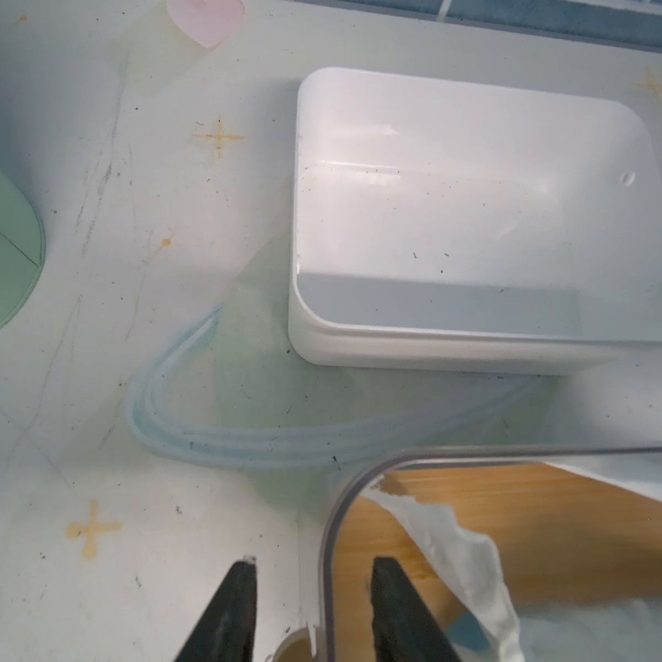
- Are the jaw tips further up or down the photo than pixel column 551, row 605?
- The jaw tips are further up in the photo.
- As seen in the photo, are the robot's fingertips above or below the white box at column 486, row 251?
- In the photo, the robot's fingertips are below the white box at column 486, row 251.
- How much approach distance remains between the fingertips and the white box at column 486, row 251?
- 171 mm or so.
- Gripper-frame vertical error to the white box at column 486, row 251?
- The gripper should go 37 mm up.
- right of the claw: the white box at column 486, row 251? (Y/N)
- Y.
